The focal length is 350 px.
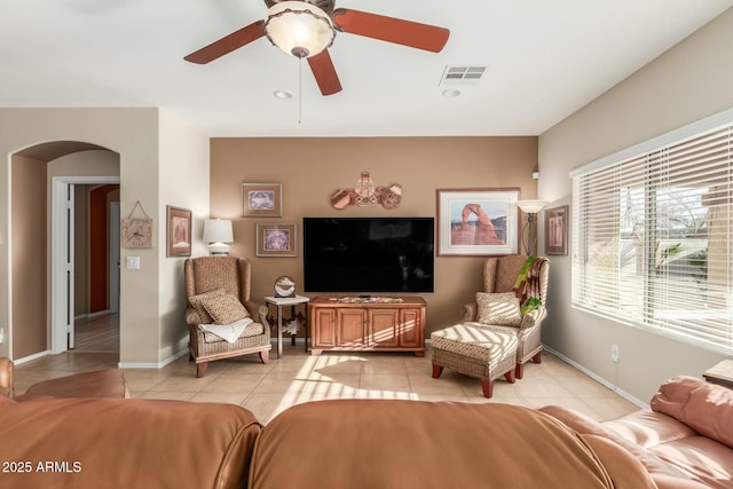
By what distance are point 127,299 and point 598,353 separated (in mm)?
4714

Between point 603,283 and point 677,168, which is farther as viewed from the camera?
point 603,283

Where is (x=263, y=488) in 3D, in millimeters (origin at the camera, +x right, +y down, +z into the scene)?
(-143, 340, 487)

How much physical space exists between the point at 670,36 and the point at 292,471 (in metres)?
3.34

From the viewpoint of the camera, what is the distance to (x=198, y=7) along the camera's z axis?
211 cm

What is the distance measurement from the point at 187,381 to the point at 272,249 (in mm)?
1848

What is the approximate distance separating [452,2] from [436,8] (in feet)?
0.32

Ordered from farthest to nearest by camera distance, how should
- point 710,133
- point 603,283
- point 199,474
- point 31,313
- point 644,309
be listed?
point 31,313 → point 603,283 → point 644,309 → point 710,133 → point 199,474

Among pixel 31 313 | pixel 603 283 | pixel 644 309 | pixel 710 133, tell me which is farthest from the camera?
pixel 31 313

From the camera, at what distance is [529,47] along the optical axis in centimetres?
249

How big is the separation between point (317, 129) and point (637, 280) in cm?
363

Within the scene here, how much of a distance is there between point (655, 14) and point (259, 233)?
4.22 metres

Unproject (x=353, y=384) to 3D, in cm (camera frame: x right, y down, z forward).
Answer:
(-12, 130, 324)

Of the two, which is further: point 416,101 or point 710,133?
point 416,101

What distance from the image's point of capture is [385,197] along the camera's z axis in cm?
453

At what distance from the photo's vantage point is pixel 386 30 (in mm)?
1771

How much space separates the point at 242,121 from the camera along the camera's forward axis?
4.07m

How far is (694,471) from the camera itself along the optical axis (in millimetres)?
1278

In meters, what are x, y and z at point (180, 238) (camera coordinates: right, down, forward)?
(-2.11, -0.06, 3.95)

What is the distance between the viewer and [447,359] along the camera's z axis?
3254 mm

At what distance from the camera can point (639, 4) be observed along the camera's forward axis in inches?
80.7

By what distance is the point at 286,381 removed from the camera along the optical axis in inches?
130

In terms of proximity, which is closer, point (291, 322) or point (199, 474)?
point (199, 474)
